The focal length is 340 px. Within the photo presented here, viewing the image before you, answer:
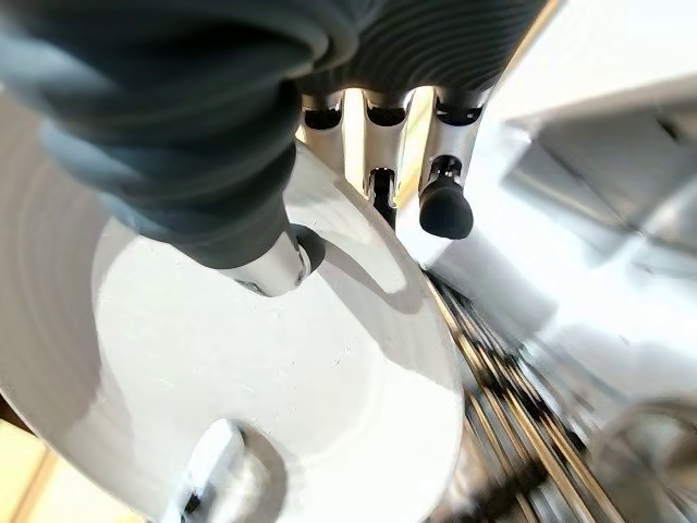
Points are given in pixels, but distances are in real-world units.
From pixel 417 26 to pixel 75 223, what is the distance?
6.35 inches

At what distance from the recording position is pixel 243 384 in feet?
0.579

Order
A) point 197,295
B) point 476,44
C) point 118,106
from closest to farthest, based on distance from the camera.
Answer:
point 118,106 < point 476,44 < point 197,295

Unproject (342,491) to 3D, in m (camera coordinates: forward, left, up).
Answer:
(0.165, -0.005, -0.102)

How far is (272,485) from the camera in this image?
7.01 inches

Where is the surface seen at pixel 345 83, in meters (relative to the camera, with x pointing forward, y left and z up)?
(0.082, -0.003, 0.046)

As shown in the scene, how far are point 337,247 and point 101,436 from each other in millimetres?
177

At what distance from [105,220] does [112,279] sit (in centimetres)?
3.0

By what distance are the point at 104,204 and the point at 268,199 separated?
0.423ft

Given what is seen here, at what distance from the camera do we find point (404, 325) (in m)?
0.118

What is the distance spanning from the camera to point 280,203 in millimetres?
70

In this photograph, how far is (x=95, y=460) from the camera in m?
0.184

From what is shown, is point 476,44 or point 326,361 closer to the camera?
point 476,44

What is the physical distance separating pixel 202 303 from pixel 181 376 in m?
0.046

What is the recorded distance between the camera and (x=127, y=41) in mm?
39

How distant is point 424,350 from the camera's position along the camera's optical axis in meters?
0.118

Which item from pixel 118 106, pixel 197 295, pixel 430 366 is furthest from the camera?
pixel 197 295

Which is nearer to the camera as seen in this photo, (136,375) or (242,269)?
(242,269)

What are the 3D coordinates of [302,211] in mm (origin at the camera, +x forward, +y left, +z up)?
(100, 9, 19)

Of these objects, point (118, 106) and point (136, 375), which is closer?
point (118, 106)

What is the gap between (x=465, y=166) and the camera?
5.12 inches

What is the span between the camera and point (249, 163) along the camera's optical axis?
5.6 centimetres
